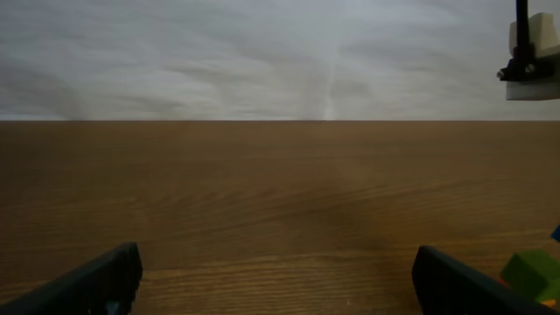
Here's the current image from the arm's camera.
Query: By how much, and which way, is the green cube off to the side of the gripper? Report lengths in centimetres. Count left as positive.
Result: -19.2
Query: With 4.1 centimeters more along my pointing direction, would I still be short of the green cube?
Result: Yes
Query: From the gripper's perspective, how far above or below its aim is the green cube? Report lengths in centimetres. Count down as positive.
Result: +9.9
